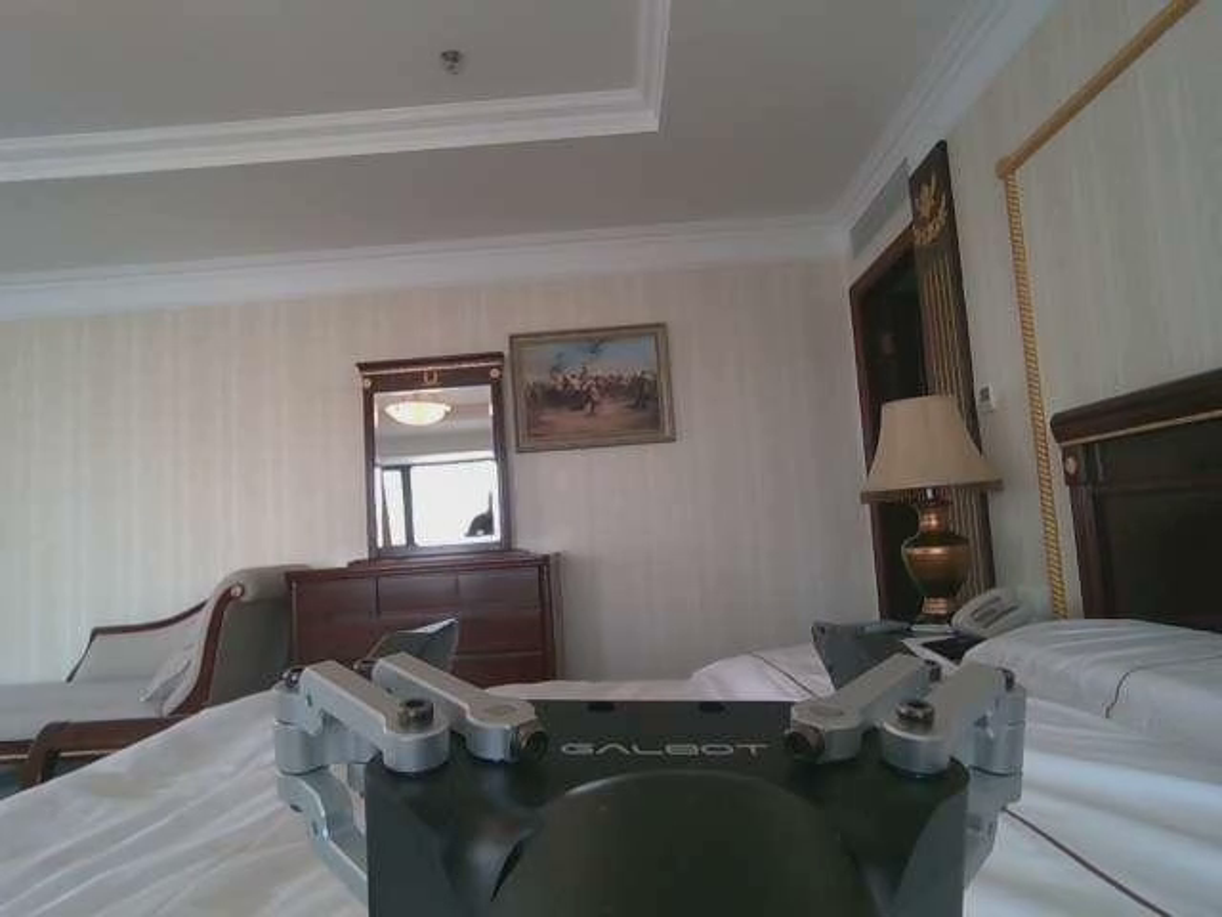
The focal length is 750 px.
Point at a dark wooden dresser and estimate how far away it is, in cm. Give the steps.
Position in the image: (503, 593)
Edges: (293, 629), (560, 614)
Span in pixels = √((560 - 293)² + (629 - 614)²) = 267 px
Physical span ≈ 112.1 cm
Distance from the camera = focal length × physical span / span in pixels = 750 × 112.1 / 267 = 314.9 cm
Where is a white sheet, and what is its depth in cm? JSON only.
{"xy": [172, 826], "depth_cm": 92.4}
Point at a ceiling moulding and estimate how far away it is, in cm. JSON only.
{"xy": [90, 291], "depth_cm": 370.5}
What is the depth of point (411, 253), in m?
3.691
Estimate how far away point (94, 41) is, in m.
2.243
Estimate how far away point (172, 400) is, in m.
3.655
